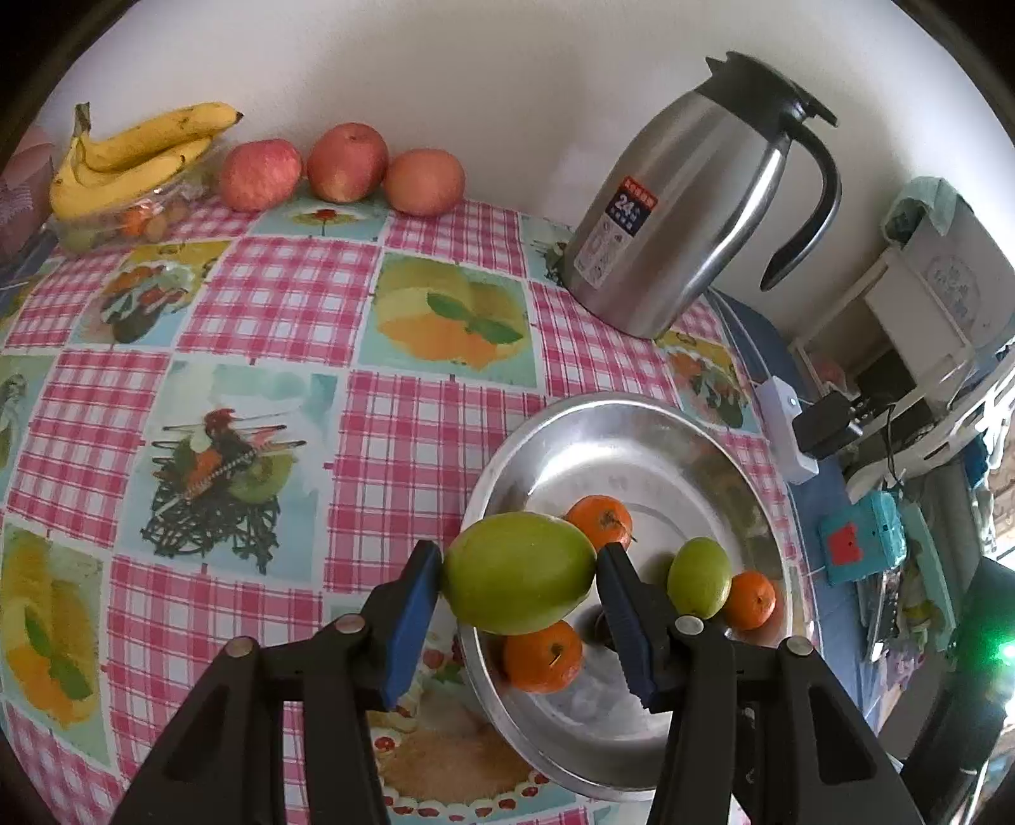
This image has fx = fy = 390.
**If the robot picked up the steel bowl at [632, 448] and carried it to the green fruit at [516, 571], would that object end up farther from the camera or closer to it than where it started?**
closer

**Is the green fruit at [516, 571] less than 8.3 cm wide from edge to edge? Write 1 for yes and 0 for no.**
1

